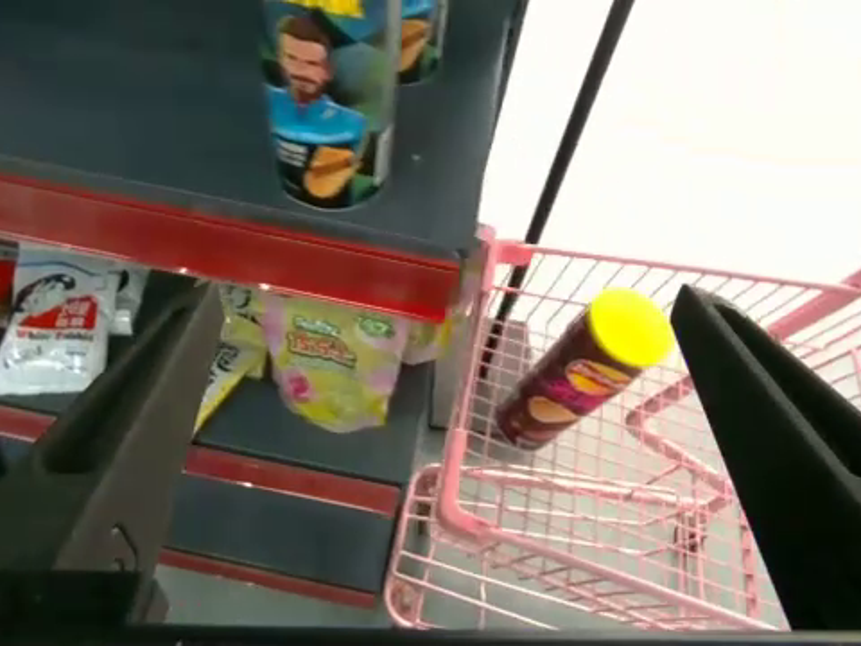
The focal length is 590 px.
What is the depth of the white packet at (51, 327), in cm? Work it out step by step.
Actual size: about 11.4 cm
Edges: (12, 319), (107, 340)
Apparent size = sqrt((107 - 12)^2 + (340 - 319)^2) = 97 px
Distance from the camera = focal length * actual size / apparent size = 590 * 11.4 / 97 = 69.3 cm
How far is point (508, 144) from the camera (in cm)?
184.0
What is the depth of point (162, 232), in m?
0.331
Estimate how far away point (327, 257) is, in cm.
32.4
